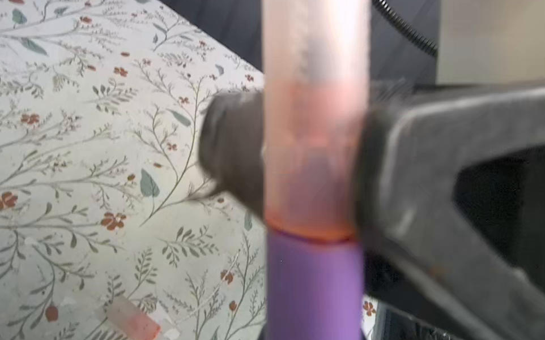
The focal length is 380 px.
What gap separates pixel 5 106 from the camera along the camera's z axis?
36.6 cm

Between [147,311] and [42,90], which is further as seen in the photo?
[42,90]

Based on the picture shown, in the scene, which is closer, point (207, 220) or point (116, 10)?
point (207, 220)

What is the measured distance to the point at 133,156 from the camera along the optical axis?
393 millimetres

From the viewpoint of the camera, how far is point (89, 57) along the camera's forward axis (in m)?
0.464

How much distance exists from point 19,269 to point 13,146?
11.1 centimetres

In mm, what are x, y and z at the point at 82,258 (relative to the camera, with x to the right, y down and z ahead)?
(-138, 59, 308)

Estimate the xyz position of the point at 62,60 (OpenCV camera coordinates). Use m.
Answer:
(-0.231, -0.116, 0.439)

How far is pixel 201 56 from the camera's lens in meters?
0.578

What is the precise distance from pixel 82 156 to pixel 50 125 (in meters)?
0.045

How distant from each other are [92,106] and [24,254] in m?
0.170

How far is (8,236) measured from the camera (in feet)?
0.971

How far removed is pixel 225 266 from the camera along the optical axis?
0.355m

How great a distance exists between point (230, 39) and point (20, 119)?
0.408 meters

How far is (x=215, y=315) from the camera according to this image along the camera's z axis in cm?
32.2

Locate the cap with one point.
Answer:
(314,49)

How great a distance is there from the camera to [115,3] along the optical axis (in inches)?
22.50

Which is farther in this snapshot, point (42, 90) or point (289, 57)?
point (42, 90)
